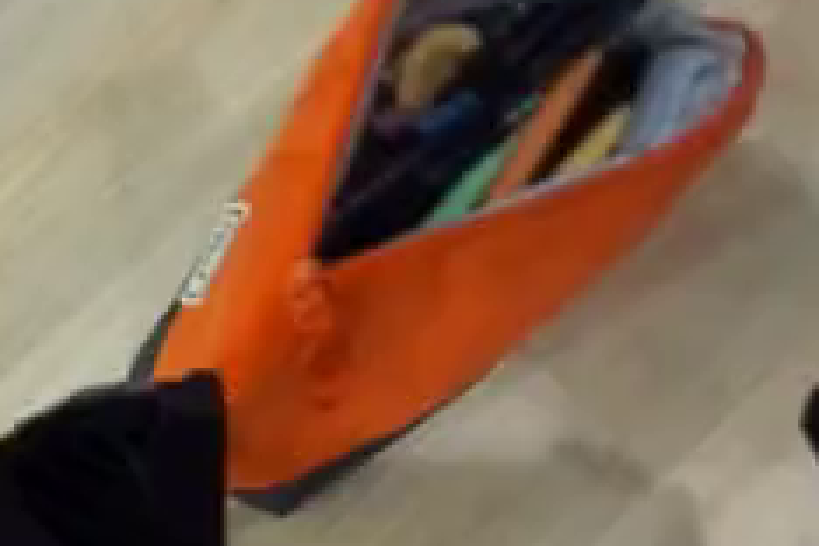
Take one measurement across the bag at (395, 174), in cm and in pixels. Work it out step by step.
True span ≈ 10.3 cm
Endpoints: (301, 89), (551, 314)
Span in pixels = √((551 - 301)² + (314 - 89)²) = 336 px
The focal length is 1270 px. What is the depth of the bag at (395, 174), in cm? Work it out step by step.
Distance = focal length × true span / span in pixels = 1270 × 10.3 / 336 = 38.9 cm
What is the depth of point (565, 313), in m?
0.450
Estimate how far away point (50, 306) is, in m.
0.463
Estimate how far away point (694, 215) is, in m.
0.453
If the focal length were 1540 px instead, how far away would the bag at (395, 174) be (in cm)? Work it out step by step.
Distance = focal length × true span / span in pixels = 1540 × 10.3 / 336 = 47.2 cm
